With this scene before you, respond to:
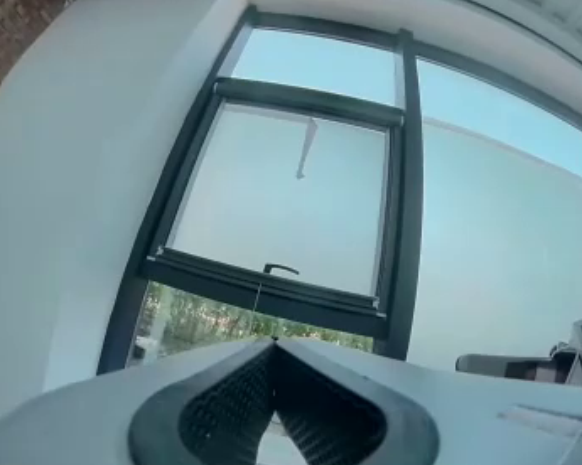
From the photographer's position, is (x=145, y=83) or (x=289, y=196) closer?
(x=145, y=83)

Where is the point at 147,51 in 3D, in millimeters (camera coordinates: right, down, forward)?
(-520, -666, 714)

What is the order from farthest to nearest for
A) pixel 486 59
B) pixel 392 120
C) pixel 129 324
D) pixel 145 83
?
pixel 486 59 > pixel 392 120 > pixel 129 324 > pixel 145 83

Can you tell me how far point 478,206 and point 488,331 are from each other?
0.511 m

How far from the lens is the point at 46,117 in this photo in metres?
0.638

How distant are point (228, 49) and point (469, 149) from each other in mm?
1257

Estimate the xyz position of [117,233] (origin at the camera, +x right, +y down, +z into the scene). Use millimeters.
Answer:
(-529, 10, 676)

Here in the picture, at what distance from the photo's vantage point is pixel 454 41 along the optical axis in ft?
3.614

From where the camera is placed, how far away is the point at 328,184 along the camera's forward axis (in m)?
0.981

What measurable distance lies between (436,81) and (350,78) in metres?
0.493

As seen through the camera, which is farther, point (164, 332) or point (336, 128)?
point (336, 128)

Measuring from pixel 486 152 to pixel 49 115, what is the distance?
1893mm

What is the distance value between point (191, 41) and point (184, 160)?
464 mm

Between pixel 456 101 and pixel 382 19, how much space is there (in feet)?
2.004

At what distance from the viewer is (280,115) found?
1.056 m

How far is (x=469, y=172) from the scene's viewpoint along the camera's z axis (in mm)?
1017

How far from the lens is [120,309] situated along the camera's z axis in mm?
733

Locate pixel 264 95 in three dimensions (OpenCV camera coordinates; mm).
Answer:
(-107, -577, 971)

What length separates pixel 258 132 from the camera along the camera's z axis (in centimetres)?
102.9

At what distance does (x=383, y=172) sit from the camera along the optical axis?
0.999m

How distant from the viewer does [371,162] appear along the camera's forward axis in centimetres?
101.5

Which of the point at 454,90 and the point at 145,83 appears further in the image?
the point at 454,90

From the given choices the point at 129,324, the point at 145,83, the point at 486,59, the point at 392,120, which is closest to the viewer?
the point at 145,83
